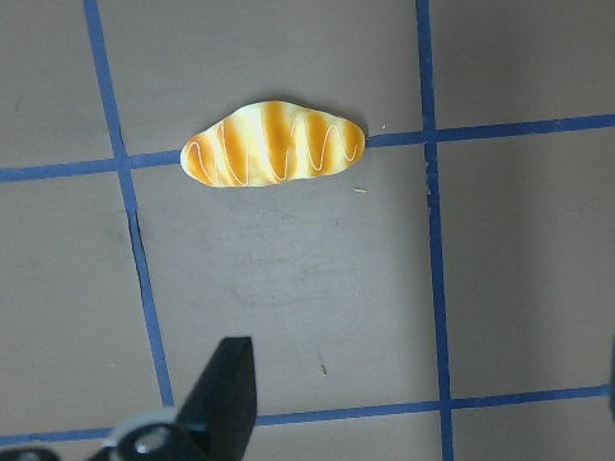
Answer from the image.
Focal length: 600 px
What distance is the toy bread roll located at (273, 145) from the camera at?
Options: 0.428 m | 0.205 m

0.428 m

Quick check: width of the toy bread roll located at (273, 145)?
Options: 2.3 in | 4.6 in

2.3 in

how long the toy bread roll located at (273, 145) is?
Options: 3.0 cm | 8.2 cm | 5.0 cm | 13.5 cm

13.5 cm

